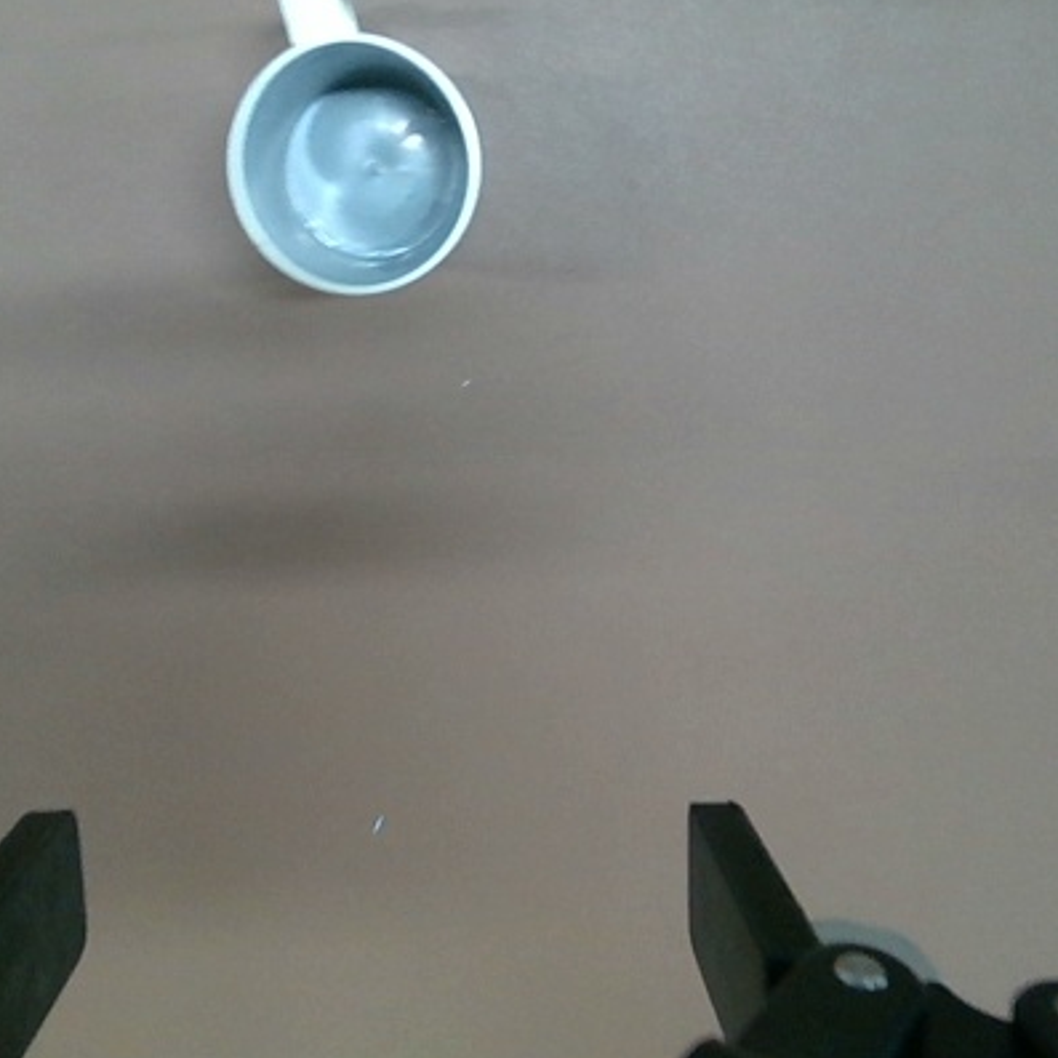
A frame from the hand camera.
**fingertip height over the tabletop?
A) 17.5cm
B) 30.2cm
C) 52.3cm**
B

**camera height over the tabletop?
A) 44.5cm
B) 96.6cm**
A

